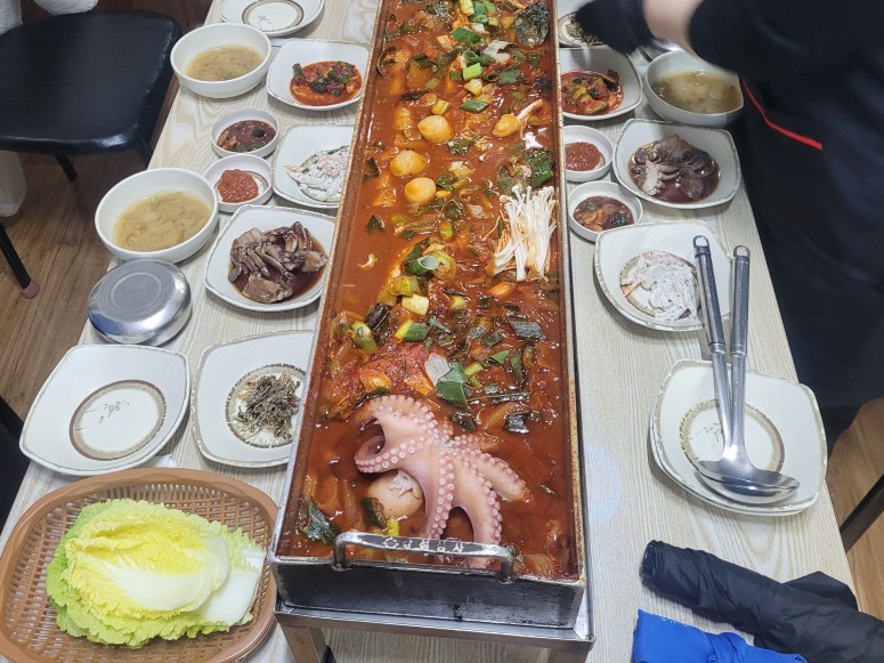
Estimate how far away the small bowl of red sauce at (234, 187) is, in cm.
105.1
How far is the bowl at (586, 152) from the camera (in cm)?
106.2
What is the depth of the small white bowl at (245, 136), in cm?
111.1
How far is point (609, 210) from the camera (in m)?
0.998
